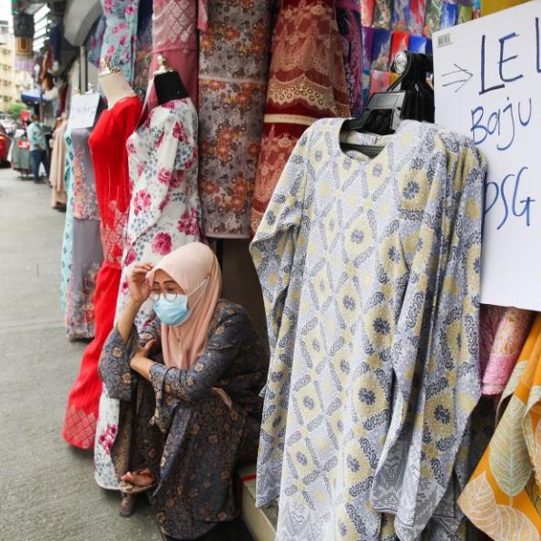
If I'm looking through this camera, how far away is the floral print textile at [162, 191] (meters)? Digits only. 1.975
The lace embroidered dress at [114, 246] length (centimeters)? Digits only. 146.9
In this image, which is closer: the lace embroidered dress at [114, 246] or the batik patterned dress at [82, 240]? lace embroidered dress
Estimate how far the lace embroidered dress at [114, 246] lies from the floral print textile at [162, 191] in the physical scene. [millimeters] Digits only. 600
